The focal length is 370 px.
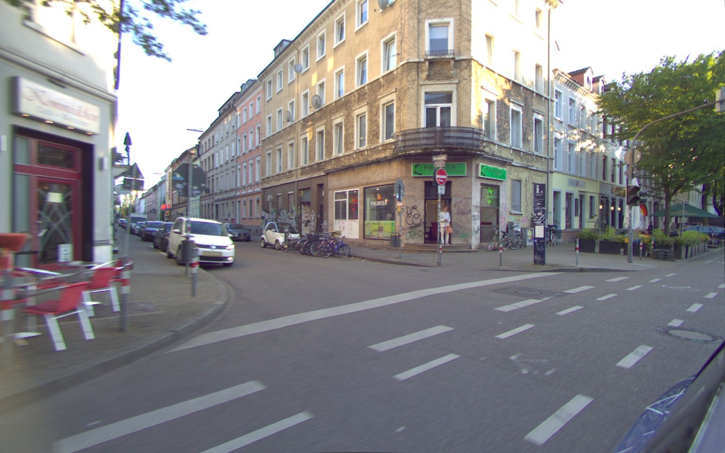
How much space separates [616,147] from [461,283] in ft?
98.7

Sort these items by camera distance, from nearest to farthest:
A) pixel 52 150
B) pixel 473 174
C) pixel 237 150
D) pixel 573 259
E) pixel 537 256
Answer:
pixel 52 150 → pixel 537 256 → pixel 573 259 → pixel 473 174 → pixel 237 150

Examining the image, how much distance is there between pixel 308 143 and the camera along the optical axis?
27.0 metres

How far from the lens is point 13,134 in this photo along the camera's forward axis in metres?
7.86

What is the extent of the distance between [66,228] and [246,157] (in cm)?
3134

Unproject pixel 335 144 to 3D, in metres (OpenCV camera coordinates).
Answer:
(-1.42, -4.75, 23.81)

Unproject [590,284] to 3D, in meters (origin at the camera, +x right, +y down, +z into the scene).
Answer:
(5.71, 1.48, 9.20)

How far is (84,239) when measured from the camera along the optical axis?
31.2ft

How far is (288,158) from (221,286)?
2222cm

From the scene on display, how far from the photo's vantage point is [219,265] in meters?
13.6

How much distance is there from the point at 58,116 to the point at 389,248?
45.0 feet

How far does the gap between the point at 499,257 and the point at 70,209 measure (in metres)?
14.0

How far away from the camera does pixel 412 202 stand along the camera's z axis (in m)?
17.8

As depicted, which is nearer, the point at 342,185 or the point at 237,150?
the point at 342,185

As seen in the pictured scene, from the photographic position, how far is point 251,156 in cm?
3765

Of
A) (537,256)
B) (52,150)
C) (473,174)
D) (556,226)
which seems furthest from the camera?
(556,226)

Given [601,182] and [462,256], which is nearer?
[462,256]

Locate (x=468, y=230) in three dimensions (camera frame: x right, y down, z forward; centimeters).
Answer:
(513, 36, 1742)

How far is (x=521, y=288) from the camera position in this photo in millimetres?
8495

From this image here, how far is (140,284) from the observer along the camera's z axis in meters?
8.47

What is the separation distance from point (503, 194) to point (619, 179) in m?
19.5

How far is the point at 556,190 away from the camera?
24705 mm

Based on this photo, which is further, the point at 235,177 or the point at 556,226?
the point at 235,177
